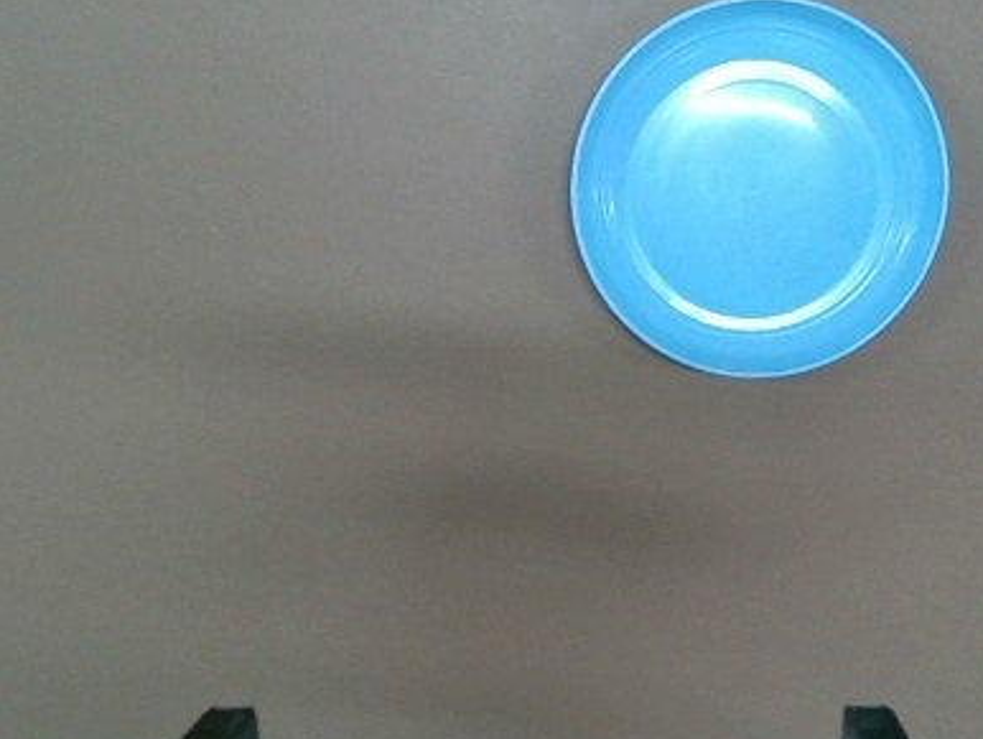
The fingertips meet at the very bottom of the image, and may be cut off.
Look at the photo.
How far forward must the end effector still travel before its fingertips draw level with the blue plate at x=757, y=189? (in centimetres) A rough figure will do.
38 cm
How far do the fingertips need to slide left or right to match up with the blue plate? (in centimetres) A rough figure will do.
9 cm to the right
